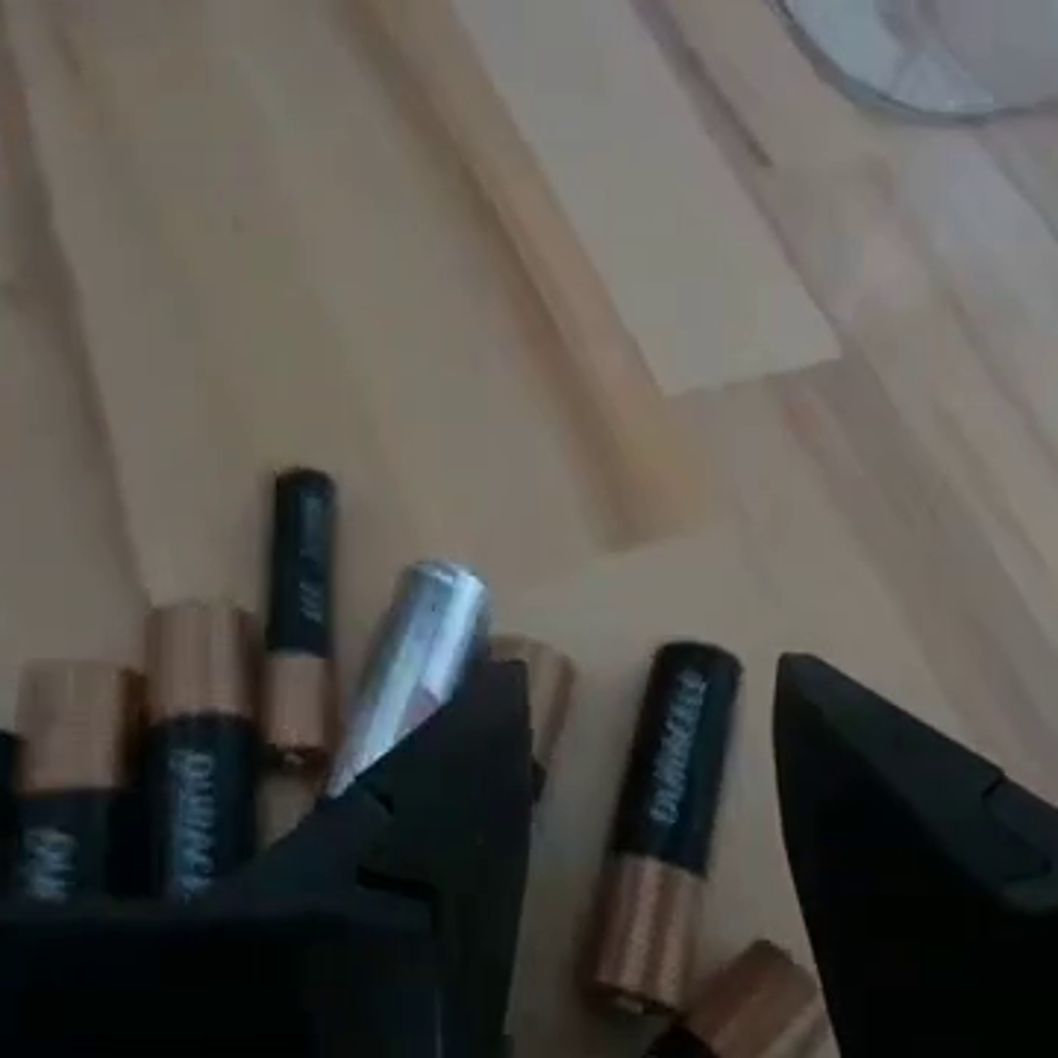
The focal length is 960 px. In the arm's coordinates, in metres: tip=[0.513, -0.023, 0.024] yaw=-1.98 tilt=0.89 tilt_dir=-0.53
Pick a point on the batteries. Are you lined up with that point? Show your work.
Batteries: pixel (230, 747)
Spot straight below the gripper: (581, 775)
Error right in the picture ~ -0.047 m
Error up in the picture ~ -0.002 m
Picture right, in the arm's axes = (cos(yaw), sin(yaw)) = (cos(-1.98), sin(-1.98)) = (-0.398, -0.917)
Picture up, in the arm's axes = (-sin(yaw), cos(yaw)) = (0.917, -0.398)
Move = error right * picture right + error up * picture up = -0.047 * (-0.398, -0.917) + (-0.002) * (0.917, -0.398) = (0.017, 0.044) m
Goal = tip + move = (0.513, -0.023) + (0.017, 0.044) = (0.530, 0.021) m
Distance to move = sqrt(0.017**2 + 0.044**2) = 0.047 m
Lined up (within 0.02 m)? 0.047 >= 0.02, so no
